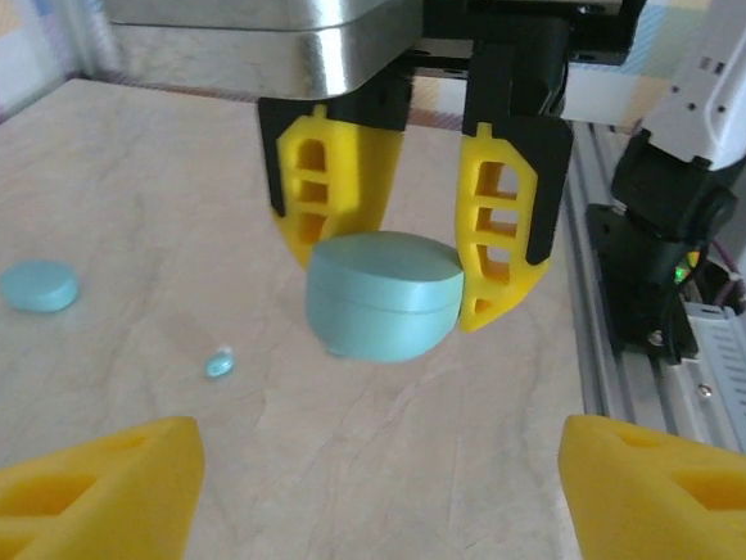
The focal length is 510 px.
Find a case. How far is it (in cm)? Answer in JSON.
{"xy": [384, 294], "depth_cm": 12.0}
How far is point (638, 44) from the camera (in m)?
0.65
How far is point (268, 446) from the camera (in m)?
0.34
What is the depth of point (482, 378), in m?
0.40
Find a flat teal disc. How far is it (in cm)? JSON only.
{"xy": [41, 285], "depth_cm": 41.1}
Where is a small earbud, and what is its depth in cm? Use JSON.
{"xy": [218, 362], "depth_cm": 37.9}
